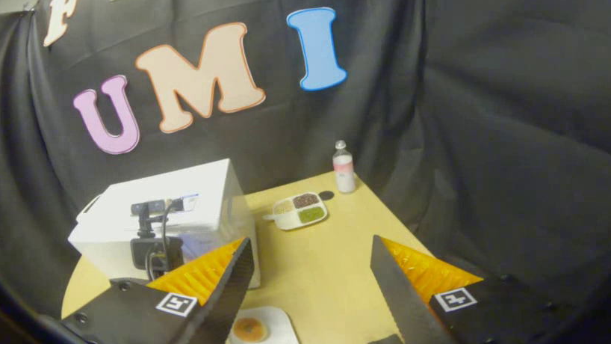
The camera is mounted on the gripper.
Could you estimate how far pixel (152, 126) is from the camera?
1. 25.0 inches
2. 15.1 inches
=> 1.
Can you tell how far pixel (488, 46) is from the camera?
1. 17.4 inches
2. 29.0 inches
=> 1.
Find which of pixel (293, 246) and pixel (264, 190) lies farther from the camera.
1. pixel (293, 246)
2. pixel (264, 190)
=> 2.
Pixel (424, 232) or pixel (213, 85): which one is nearer the camera?
1. pixel (213, 85)
2. pixel (424, 232)
=> 1.
